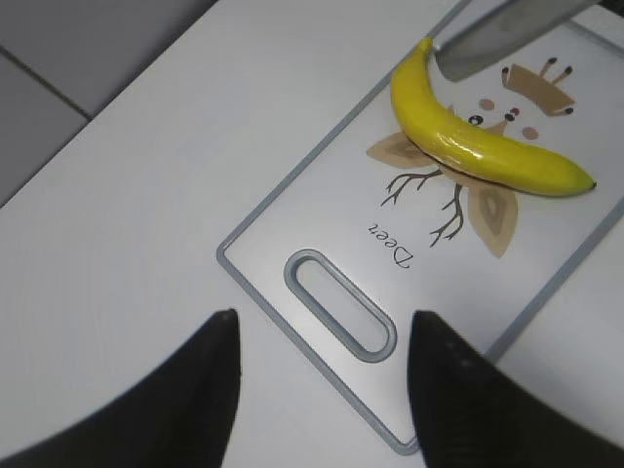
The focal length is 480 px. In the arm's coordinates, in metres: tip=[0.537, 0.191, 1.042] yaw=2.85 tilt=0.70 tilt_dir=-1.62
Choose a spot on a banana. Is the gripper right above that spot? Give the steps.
Banana: at (484, 155)
Where the gripper would land: (383, 369)
Gap right in the picture ≈ 0.082 m
Gap up in the picture ≈ 0.155 m
Picture right, in the arm's axes = (cos(yaw), sin(yaw)) = (cos(2.85), sin(2.85)) = (-0.958, 0.287)
Picture up, in the arm's axes = (-sin(yaw), cos(yaw)) = (-0.287, -0.958)
Move = gap right × picture right + gap up × picture up = 0.082 × (-0.958, 0.287) + 0.155 × (-0.287, -0.958) = (-0.123, -0.125) m
New position = tip + move = (0.537, 0.191) + (-0.123, -0.125) = (0.414, 0.066) m
Distance to move = √((-0.123)² + (-0.125)²) = 0.175 m
Lined up (within 0.02 m)? 0.175 ≥ 0.02, so no
